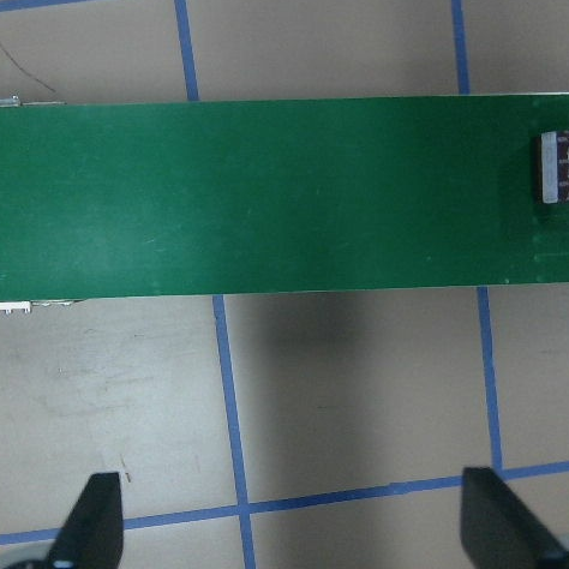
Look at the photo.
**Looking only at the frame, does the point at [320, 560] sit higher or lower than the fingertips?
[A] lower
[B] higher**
A

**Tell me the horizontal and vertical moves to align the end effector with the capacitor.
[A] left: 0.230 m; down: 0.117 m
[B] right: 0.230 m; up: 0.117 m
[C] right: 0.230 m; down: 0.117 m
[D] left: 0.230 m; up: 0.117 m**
B

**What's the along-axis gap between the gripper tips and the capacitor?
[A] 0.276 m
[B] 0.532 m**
A

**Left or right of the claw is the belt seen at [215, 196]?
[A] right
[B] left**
B

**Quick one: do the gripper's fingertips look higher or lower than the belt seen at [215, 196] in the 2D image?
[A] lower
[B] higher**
A

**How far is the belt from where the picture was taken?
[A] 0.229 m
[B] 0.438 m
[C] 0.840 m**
B

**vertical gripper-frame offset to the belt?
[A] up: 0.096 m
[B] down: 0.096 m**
A

